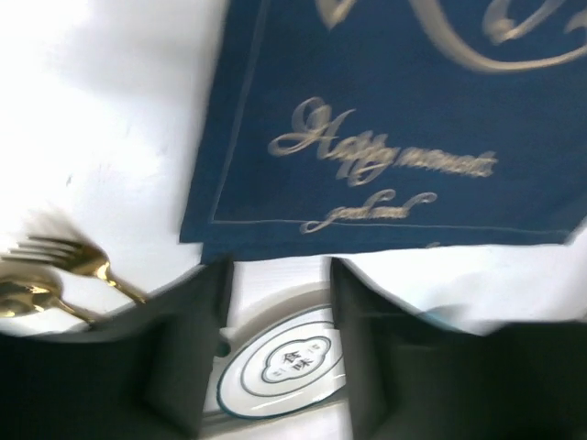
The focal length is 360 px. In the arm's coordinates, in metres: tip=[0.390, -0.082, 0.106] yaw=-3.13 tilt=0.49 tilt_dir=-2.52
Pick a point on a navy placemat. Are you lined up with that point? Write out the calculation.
Navy placemat: at (373, 124)
Where the gripper would land: (226, 175)
Offset right in the picture ≈ 0.097 m
Offset up in the picture ≈ 0.019 m
Picture right, in the arm's axes = (cos(yaw), sin(yaw)) = (cos(-3.13), sin(-3.13)) = (-1.000, -0.012)
Picture up, in the arm's axes = (-sin(yaw), cos(yaw)) = (0.012, -1.000)
Move = offset right × picture right + offset up × picture up = 0.097 × (-1.000, -0.012) + 0.019 × (0.012, -1.000) = (-0.097, -0.020) m
New position = tip + move = (0.390, -0.082) + (-0.097, -0.020) = (0.293, -0.102) m
Length of the move = √((-0.097)² + (-0.020)²) = 0.099 m
Lined up (within 0.02 m)? 0.099 ≥ 0.02, so no
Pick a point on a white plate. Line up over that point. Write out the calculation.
White plate: at (290, 367)
Where the gripper would land: (226, 175)
Offset right in the picture ≈ 0.043 m
Offset up in the picture ≈ -0.235 m
Picture right, in the arm's axes = (cos(yaw), sin(yaw)) = (cos(-3.13), sin(-3.13)) = (-1.000, -0.012)
Picture up, in the arm's axes = (-sin(yaw), cos(yaw)) = (0.012, -1.000)
Move = offset right × picture right + offset up × picture up = 0.043 × (-1.000, -0.012) + (-0.235) × (0.012, -1.000) = (-0.046, 0.234) m
New position = tip + move = (0.390, -0.082) + (-0.046, 0.234) = (0.344, 0.152) m
Length of the move = √((-0.046)² + 0.234²) = 0.238 m
Lined up before moving (within 0.02 m)? 0.238 ≥ 0.02, so no
